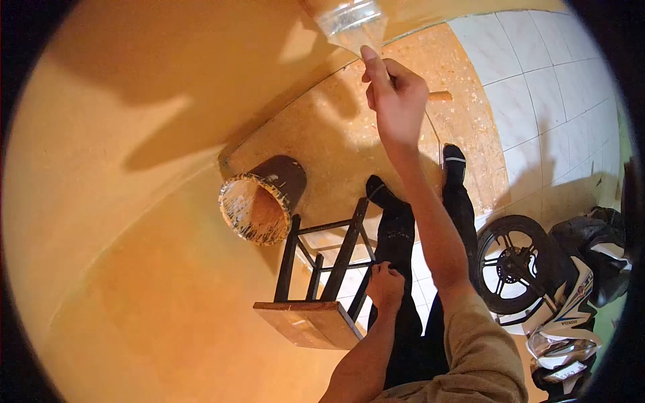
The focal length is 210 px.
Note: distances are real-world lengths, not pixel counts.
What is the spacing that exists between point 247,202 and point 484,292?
118.4 cm

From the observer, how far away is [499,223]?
2.642 ft

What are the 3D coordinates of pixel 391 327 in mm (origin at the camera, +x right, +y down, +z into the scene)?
(137, 233, 346)

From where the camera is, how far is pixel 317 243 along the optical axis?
1.120 metres

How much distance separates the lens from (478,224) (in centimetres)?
81.1

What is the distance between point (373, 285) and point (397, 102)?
435mm

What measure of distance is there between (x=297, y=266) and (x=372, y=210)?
0.579 meters

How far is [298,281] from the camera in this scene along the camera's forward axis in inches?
46.23

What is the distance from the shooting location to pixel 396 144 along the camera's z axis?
0.208 meters

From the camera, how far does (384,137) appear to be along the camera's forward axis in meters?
0.208

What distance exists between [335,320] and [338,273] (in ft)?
0.489

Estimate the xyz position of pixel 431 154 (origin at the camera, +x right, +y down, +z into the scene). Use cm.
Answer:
(44.7, -22.3, 73.7)

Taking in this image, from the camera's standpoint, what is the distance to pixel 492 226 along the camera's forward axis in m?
0.815

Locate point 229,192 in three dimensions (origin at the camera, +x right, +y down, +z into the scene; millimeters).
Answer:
(-351, -64, 732)

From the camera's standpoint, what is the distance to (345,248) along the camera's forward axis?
709mm

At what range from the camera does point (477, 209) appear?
77.1 cm
